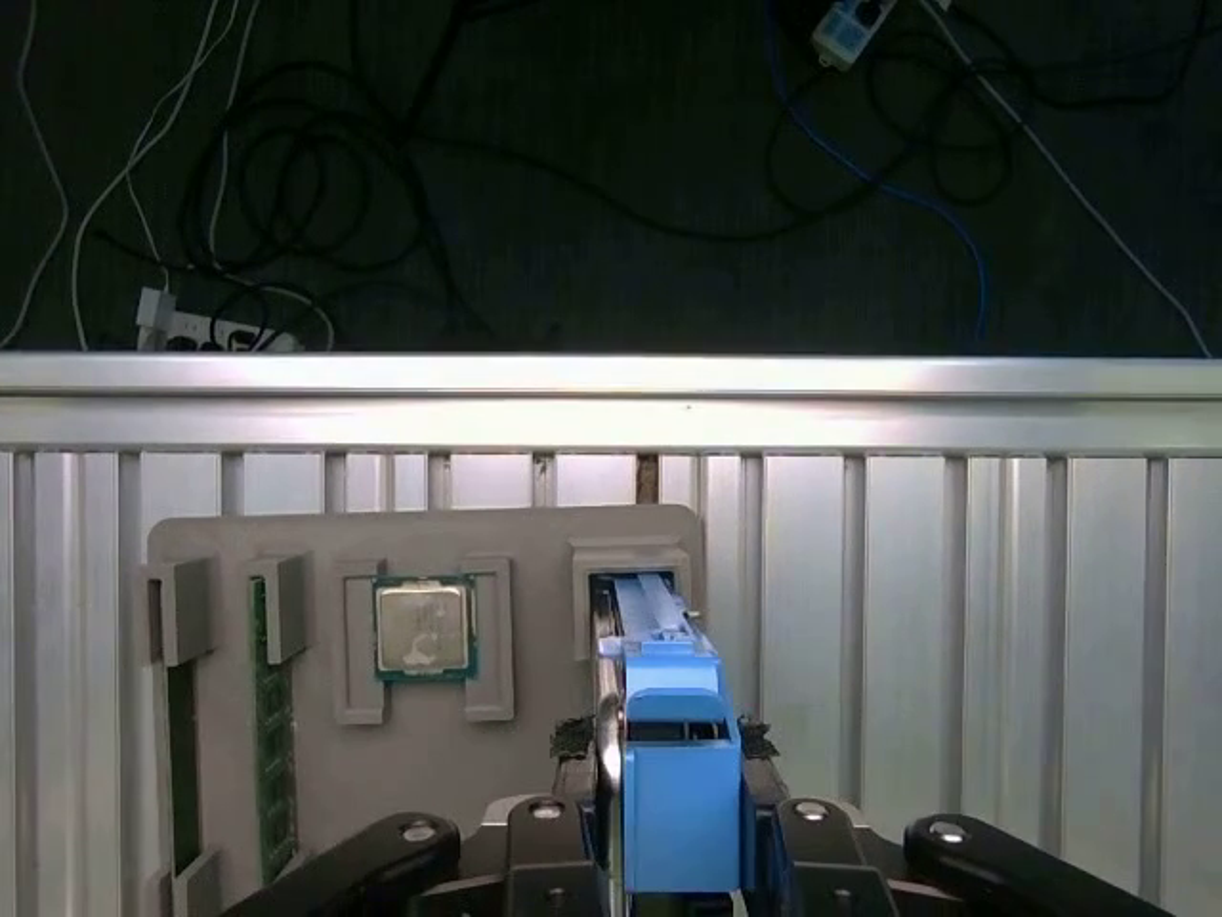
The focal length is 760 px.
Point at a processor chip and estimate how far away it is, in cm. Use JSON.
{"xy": [422, 616], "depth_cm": 26.8}
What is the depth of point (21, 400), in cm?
28.5
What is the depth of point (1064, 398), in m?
0.29
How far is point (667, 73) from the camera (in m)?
1.08
